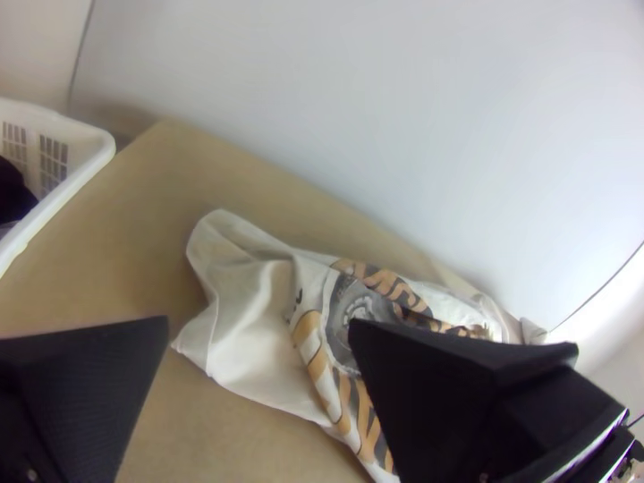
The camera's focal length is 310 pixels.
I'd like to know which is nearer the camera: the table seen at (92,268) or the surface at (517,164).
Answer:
The table seen at (92,268), it seems.
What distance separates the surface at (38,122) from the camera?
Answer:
About 0.322 m from the camera.
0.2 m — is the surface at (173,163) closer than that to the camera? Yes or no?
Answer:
No
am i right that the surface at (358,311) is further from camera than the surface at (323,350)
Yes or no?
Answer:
Yes
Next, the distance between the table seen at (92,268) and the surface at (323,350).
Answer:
Roughly 0.250 m.
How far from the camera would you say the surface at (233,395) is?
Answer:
Its depth is about 0.254 m.
